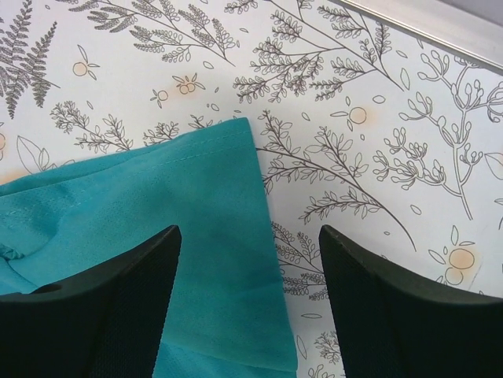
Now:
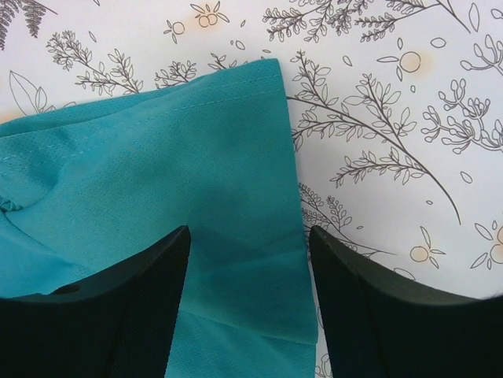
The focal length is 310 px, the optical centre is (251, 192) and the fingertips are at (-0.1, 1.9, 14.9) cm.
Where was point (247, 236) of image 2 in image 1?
[228, 271]
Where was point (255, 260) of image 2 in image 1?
[237, 293]
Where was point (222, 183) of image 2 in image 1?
[203, 224]
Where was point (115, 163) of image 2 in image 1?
[108, 212]
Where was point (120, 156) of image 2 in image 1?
[113, 206]
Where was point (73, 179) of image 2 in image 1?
[71, 228]
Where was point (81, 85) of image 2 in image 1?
[79, 145]
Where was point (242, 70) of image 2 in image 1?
[217, 128]
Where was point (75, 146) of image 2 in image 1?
[73, 198]
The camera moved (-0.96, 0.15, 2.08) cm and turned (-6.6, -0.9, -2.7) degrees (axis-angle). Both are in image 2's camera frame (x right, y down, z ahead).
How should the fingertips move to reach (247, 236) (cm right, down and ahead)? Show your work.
Match in image 1: (228, 271)
Lens distortion: small
Without the rotation = (228, 271) rotated by (6.6, 0.9, 2.7) degrees = (231, 233)
Disparity in x = 231 - 247 = -16 px
Pixels from centre = 231 - 251 = -20 px
Depth = (focal length × move right - pixels from centre × move ahead) / disparity = (310 × (-0.96) - (-20) × 2.08) / (-16) = (-297.6 - (-41.6)) / (-16) = -256 / (-16) = 16.0 cm
Right of the camera = (x - centre x) × depth / focal length = (247 - 251) × 16.0 / 310 = -0.2 cm
Down from the camera = (y - centre y) × depth / focal length = (236 - 192) × 16.0 / 310 = 2.3 cm
From the fingertips = (right, down, depth) - fingertips = (-0.2, 2.3, 16.0) - (-0.1, 1.9, 14.9) = (-0.1, 0.4, 1.1) cm
Between the fingers? maybe
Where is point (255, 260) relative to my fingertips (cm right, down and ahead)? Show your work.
Match in image 1: (237, 293)
Lens distortion: small
Without the rotation = (237, 293) rotated by (6.6, 0.9, 2.7) degrees = (238, 254)
Disparity in x = 238 - 255 = -17 px
Pixels from centre = 238 - 251 = -13 px
Depth = (focal length × move right - pixels from centre × move ahead) / disparity = (310 × (-0.96) - (-13) × 2.08) / (-17) = (-297.6 - (-27.04)) / (-17) = -270.56 / (-17) = 15.9 cm
Right of the camera = (x - centre x) × depth / focal length = (255 - 251) × 15.9 / 310 = 0.2 cm
Down from the camera = (y - centre y) × depth / focal length = (260 - 192) × 15.9 / 310 = 3.5 cm
From the fingertips = (right, down, depth) - fingertips = (0.2, 3.5, 15.9) - (-0.1, 1.9, 14.9) = (0.3, 1.6, 1.0) cm
Between the fingers? maybe
